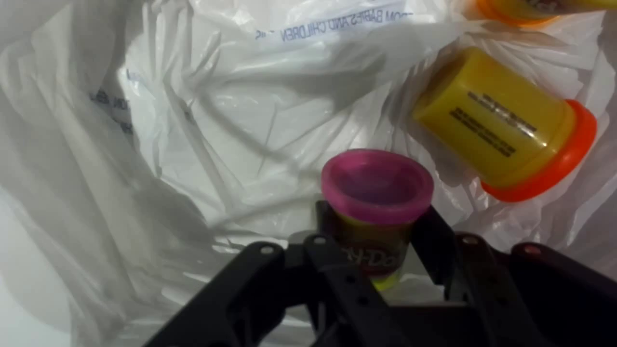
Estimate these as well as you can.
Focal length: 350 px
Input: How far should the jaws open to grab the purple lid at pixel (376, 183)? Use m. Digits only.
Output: 0.049
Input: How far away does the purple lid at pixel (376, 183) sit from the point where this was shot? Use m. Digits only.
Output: 0.171
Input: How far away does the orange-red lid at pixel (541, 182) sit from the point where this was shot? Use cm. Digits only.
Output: 14.1
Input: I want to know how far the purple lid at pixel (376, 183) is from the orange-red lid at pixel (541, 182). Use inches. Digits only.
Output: 2.6
